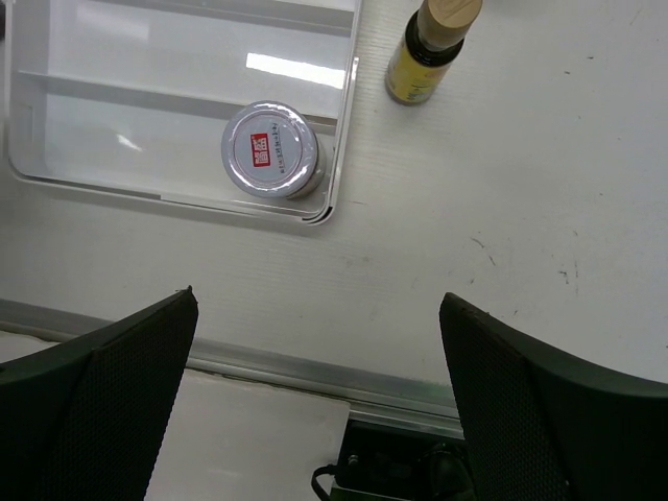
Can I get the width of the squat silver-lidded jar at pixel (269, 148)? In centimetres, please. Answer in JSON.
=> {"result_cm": 6}
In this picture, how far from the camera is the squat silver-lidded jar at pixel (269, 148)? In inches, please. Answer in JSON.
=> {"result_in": 10}
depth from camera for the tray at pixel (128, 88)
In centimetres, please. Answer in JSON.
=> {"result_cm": 35}
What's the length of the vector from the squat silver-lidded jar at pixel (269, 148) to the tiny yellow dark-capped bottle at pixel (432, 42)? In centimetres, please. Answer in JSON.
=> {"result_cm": 11}
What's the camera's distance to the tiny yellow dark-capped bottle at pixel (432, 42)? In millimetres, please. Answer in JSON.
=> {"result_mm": 223}
